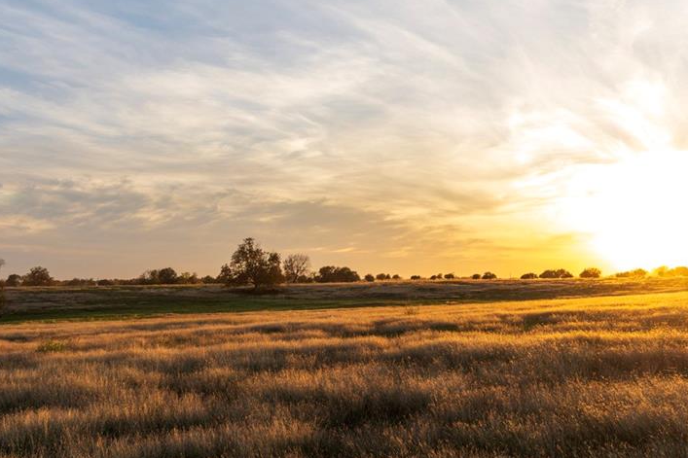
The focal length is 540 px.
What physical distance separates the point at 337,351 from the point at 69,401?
22.5ft

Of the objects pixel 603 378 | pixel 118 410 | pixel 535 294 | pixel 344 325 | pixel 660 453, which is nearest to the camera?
pixel 660 453

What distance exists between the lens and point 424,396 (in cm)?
779

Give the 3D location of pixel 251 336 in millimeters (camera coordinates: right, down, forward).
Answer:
(-3317, 3854, 19064)

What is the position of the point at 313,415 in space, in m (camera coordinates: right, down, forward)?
(-0.40, 2.42, 7.01)

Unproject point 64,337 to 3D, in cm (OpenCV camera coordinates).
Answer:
(-1217, 477, 2277)

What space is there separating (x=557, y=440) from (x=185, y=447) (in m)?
3.82

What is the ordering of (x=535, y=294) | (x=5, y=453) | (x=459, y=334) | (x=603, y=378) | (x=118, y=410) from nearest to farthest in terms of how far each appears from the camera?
(x=5, y=453), (x=118, y=410), (x=603, y=378), (x=459, y=334), (x=535, y=294)

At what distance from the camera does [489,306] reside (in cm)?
3587

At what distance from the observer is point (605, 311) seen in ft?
78.2

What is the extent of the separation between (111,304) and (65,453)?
74.2 meters

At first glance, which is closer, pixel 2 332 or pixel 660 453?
pixel 660 453

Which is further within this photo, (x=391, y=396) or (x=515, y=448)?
(x=391, y=396)

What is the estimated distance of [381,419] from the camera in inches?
281

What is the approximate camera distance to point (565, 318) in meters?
21.7

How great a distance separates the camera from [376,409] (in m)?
7.55

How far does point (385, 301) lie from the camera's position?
230 ft

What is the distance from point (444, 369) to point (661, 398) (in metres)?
4.13

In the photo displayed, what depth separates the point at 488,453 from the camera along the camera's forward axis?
5.23 meters

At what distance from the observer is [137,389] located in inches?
370

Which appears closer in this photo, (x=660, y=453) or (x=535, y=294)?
(x=660, y=453)

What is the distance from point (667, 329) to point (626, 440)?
1191 cm

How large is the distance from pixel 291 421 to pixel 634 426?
3.66 meters
